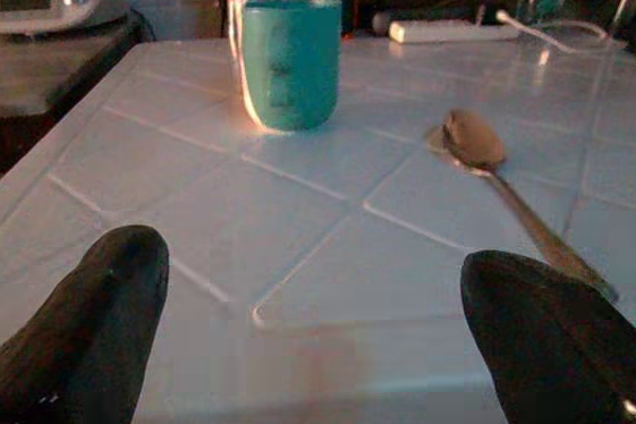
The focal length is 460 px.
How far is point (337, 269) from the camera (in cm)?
22.1
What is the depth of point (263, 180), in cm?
30.5
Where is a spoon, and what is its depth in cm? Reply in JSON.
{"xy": [472, 143], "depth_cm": 31.1}
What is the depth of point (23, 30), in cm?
77.6
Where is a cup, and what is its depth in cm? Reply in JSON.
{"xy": [290, 35], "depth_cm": 31.1}
